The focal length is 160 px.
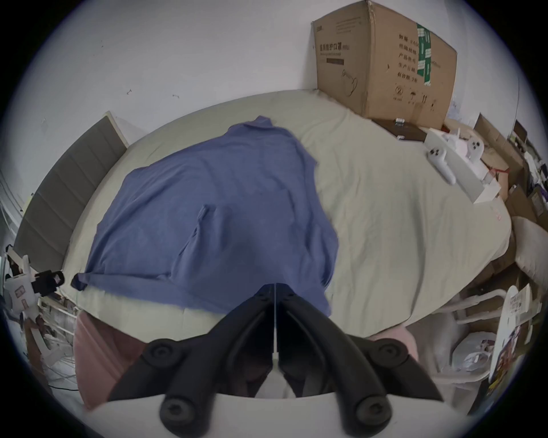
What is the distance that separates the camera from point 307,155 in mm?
342

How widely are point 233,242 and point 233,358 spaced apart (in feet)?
0.67

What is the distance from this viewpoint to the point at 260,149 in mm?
380

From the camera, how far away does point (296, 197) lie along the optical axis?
10.88 inches

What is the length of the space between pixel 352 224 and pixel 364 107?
525 mm

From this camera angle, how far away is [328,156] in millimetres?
334

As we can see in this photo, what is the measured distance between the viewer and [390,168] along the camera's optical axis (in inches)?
11.57

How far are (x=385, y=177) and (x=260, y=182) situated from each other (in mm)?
262

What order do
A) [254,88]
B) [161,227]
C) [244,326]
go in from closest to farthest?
1. [244,326]
2. [161,227]
3. [254,88]

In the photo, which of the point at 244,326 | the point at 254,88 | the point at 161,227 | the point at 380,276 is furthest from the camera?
the point at 254,88

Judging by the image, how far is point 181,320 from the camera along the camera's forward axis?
178mm

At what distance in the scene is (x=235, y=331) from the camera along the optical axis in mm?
58

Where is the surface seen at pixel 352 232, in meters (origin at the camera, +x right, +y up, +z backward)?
(0.117, -0.019, -0.224)

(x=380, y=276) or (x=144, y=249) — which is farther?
(x=144, y=249)

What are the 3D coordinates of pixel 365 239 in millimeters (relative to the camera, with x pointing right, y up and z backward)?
(135, -30, -214)

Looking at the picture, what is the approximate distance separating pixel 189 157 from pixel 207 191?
0.21 m

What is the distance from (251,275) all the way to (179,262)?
0.12 m

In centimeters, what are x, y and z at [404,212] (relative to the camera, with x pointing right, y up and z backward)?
(23.2, 1.2, -22.7)

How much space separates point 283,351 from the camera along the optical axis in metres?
0.08

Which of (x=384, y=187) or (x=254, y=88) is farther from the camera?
(x=254, y=88)

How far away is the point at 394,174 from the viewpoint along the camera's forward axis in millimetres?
283

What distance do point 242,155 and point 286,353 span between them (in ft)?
1.29

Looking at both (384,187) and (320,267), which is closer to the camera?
(320,267)
